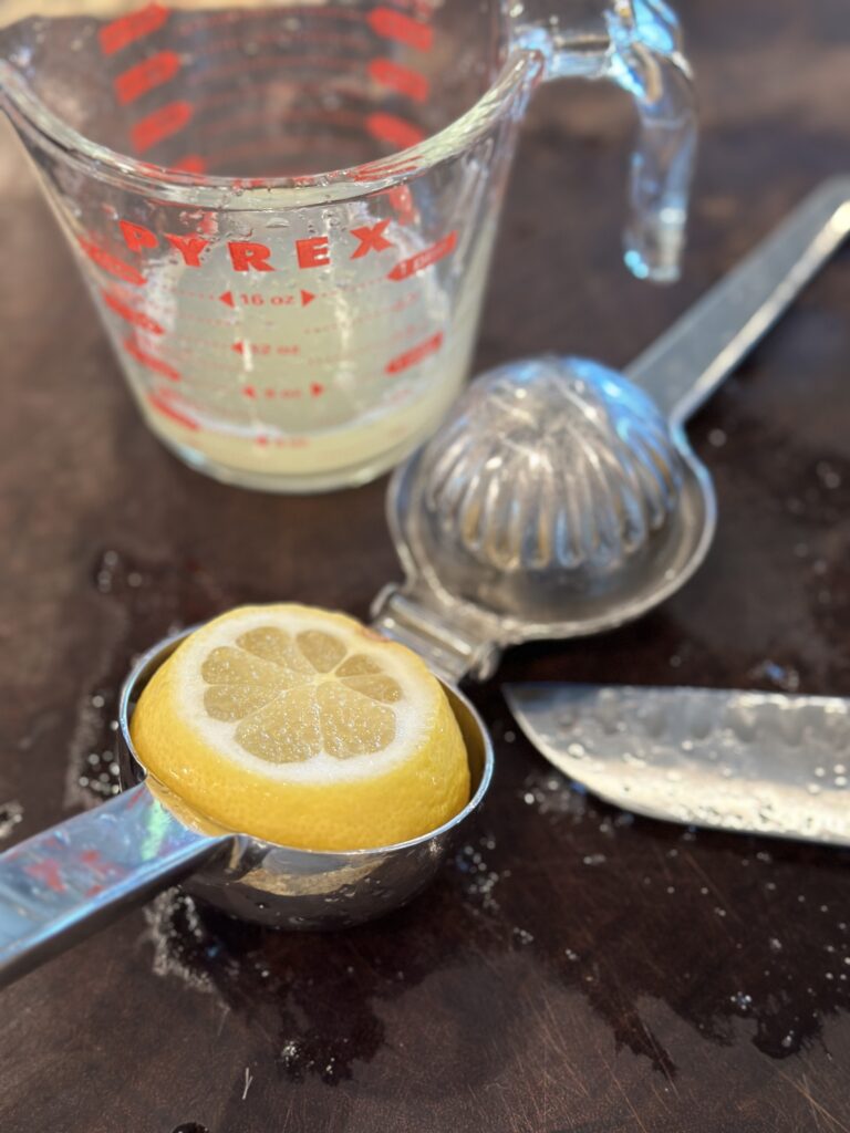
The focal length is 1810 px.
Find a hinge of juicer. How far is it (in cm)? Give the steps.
Pixel: (435, 633)
Endpoints: (375, 599), (494, 669)
Apparent size = √((494 − 375)² + (669 − 599)²) = 138 px
Real size ≈ 2.7 cm
Distance = focal length × real size / apparent size = 1810 × 2.7 / 138 = 35.4 cm
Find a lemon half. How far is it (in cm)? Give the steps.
Pixel: (302, 733)
Endpoints: (144, 692), (468, 772)
Apparent size = √((468 − 144)² + (772 − 692)²) = 334 px
Real size ≈ 5.8 cm
Distance = focal length × real size / apparent size = 1810 × 5.8 / 334 = 31.4 cm
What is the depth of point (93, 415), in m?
0.414
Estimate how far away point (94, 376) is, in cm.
42.2
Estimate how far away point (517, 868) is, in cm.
33.9
